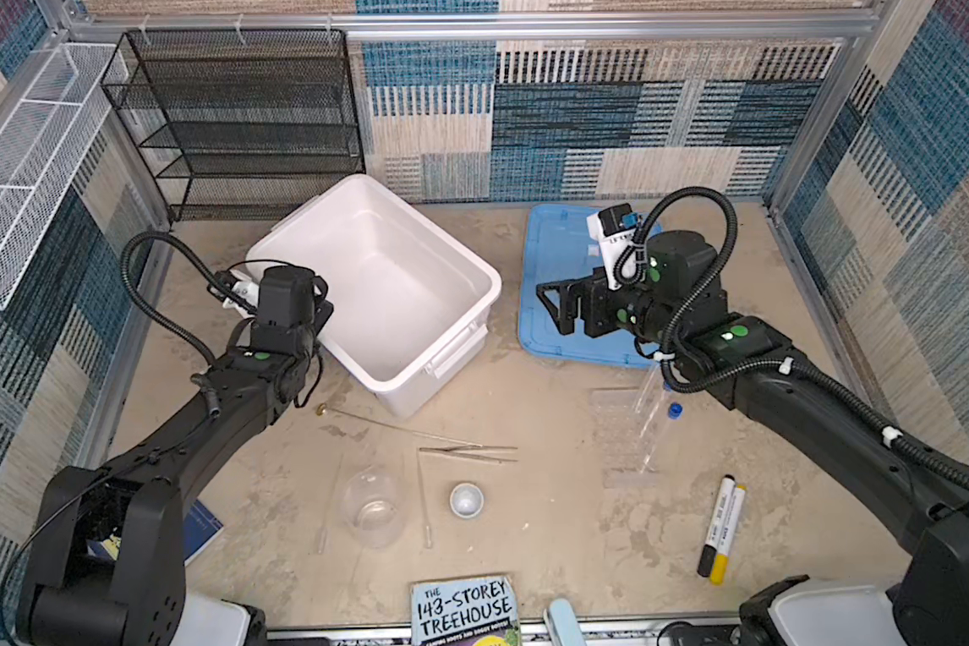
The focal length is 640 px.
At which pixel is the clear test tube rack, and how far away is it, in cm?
(632, 451), 90.9 cm
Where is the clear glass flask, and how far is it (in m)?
(375, 505), 0.885 m
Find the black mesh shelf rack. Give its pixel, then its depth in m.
(205, 109), 1.106 m
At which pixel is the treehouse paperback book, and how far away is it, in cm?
(463, 619), 75.7 cm
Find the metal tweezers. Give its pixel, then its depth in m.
(473, 451), 0.918 m
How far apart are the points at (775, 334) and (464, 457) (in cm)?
46.8
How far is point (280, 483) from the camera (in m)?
0.887
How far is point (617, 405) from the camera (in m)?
0.941
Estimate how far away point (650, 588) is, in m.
0.805
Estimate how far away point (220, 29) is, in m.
0.937
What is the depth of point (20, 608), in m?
0.433
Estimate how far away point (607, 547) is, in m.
0.838
